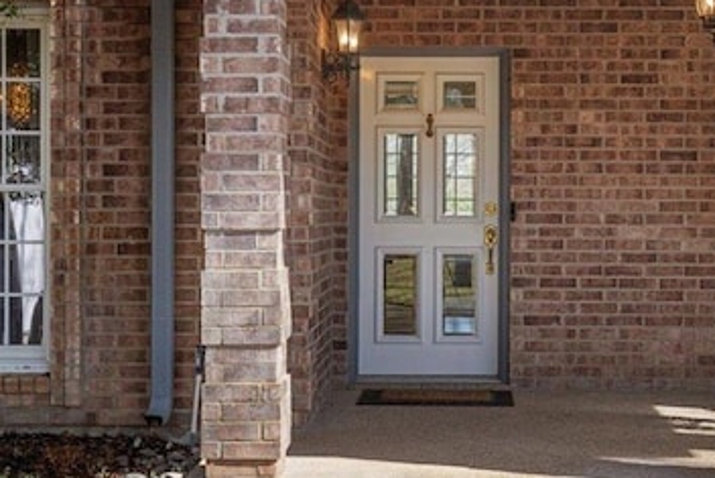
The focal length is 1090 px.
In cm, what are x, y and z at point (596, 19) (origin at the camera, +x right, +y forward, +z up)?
(167, 753, 154)

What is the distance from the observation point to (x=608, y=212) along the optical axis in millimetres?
7576

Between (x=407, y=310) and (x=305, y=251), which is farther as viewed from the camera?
(x=407, y=310)

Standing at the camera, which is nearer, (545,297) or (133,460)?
(133,460)

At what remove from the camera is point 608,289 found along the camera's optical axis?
760 cm

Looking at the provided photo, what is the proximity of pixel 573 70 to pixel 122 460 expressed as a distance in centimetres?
396

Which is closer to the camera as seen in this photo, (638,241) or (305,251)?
(305,251)

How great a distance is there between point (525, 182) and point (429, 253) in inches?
33.9

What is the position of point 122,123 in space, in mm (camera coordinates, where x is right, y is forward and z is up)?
(-1456, 6867, 722)

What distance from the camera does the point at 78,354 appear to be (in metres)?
6.89

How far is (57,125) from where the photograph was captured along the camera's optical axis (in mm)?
6828

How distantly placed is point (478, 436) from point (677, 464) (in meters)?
1.14

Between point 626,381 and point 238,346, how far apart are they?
137 inches

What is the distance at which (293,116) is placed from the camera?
6.14m

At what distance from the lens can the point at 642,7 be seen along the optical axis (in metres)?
7.49

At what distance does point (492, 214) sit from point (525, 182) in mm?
344

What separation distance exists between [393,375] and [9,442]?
265 centimetres

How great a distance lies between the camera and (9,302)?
7.11 meters

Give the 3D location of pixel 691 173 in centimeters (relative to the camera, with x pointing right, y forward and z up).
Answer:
(234, 751, 46)

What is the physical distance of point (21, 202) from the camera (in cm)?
704

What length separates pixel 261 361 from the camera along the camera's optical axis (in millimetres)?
5138
